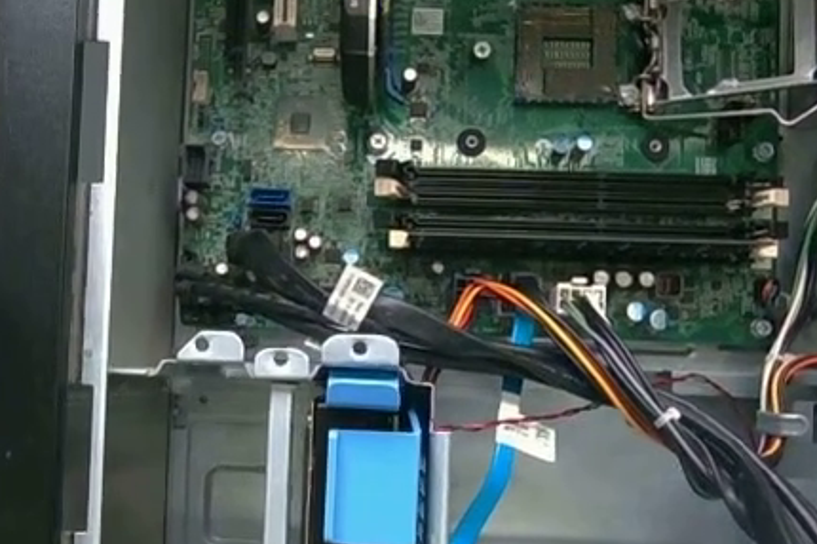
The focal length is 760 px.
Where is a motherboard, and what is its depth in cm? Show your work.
Position in the image: (420, 96)
Edge pixels: (187, 120), (776, 120)
Size in pixels = 776 − 187 = 589 px
True size ≈ 24.1 cm
Distance = focal length × true size ÷ size in pixels = 760 × 24.1 ÷ 589 = 31.1 cm
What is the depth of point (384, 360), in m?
0.169
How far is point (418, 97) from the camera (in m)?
0.314
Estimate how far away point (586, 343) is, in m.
0.262
